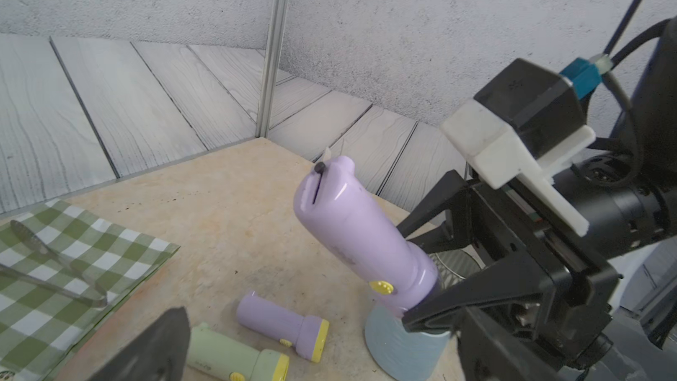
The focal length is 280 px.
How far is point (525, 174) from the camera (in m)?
0.125
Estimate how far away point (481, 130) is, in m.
0.124
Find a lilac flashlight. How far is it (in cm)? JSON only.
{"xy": [297, 330], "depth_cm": 34.9}
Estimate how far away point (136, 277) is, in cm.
37.5
